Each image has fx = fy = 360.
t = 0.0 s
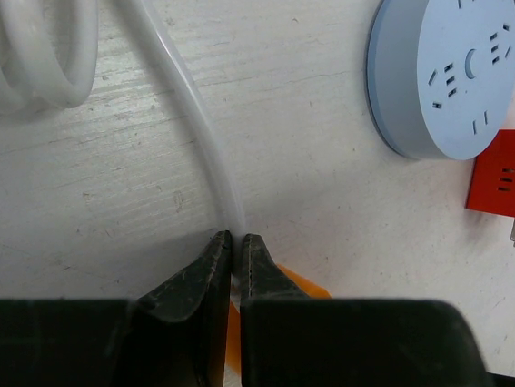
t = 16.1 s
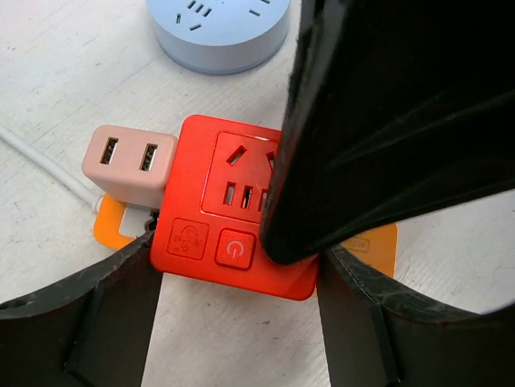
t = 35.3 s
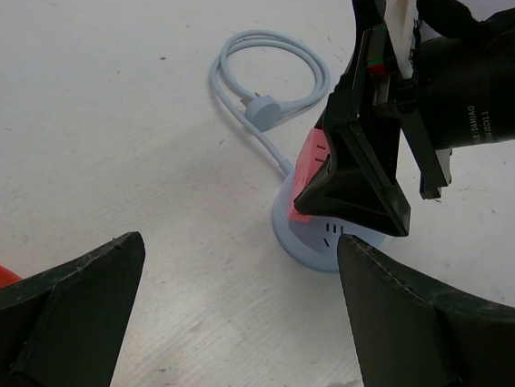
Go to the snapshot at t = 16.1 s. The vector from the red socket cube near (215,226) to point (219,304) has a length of 9.5 cm.
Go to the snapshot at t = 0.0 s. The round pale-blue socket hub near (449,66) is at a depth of 17.5 cm.
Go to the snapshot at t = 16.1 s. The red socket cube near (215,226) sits 12.5 cm from the camera.
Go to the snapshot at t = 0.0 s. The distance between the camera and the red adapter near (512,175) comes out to 24.0 cm.
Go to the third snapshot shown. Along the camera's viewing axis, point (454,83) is 15.9 cm out.
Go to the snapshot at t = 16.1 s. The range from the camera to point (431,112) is 7.3 cm.
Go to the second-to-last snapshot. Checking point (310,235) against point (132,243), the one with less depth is point (310,235).
